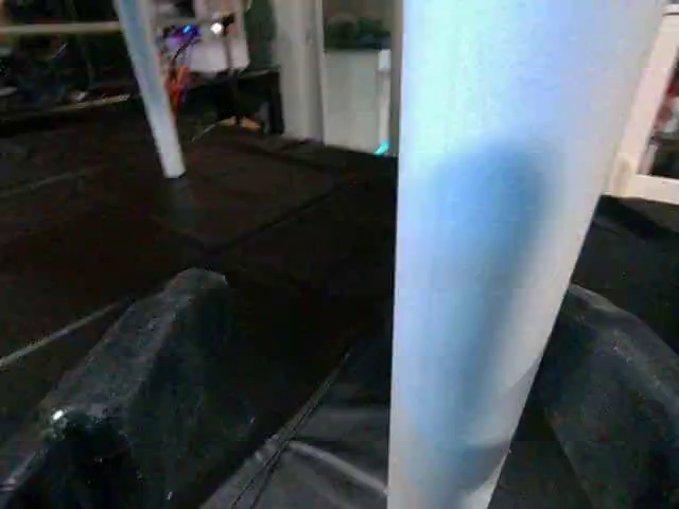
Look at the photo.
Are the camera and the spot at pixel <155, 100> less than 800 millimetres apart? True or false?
true
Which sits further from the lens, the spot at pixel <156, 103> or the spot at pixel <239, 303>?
the spot at pixel <156, 103>
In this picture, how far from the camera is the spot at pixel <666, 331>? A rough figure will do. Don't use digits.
three hundred eight millimetres
